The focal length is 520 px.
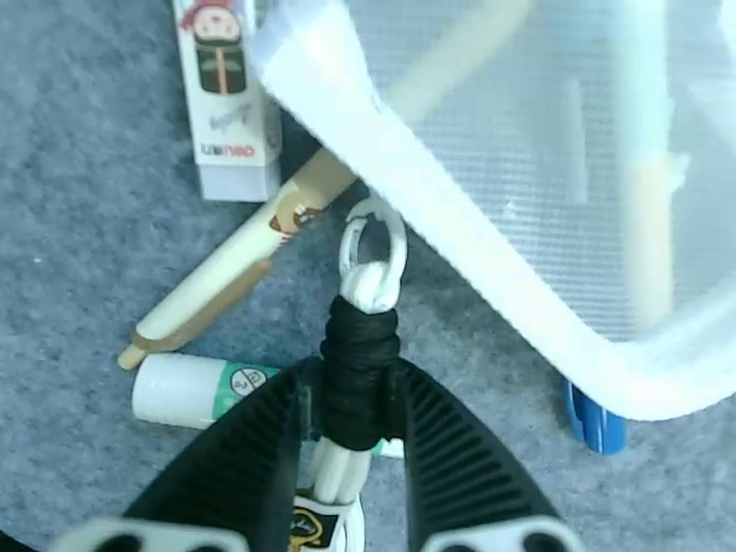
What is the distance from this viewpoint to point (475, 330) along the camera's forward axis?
0.484ft

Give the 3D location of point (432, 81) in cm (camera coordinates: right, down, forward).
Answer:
(1.2, -4.5, 11.8)

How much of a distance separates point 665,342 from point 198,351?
0.432 ft

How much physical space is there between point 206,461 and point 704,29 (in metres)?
0.134

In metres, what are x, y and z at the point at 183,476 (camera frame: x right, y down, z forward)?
(-0.032, 0.033, 0.085)

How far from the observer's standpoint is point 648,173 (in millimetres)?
127

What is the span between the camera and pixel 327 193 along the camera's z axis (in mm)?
123

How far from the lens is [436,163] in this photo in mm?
125

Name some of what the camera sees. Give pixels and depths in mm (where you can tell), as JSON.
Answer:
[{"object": "green label", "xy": [230, 388], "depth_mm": 141}, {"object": "beige pen", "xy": [223, 293], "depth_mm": 133}, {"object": "black zipper pull cord", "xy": [359, 332]}, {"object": "white eraser box", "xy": [223, 98], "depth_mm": 108}]

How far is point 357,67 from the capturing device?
0.113 meters

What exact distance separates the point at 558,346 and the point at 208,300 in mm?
90

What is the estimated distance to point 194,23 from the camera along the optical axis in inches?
4.01

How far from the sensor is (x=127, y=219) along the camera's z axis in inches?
5.32

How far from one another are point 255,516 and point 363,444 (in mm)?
45

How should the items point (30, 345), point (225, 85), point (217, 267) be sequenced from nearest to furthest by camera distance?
point (225, 85) < point (217, 267) < point (30, 345)

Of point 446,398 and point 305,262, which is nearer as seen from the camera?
point 446,398

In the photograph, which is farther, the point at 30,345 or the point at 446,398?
the point at 30,345

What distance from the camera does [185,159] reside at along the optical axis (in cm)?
12.8
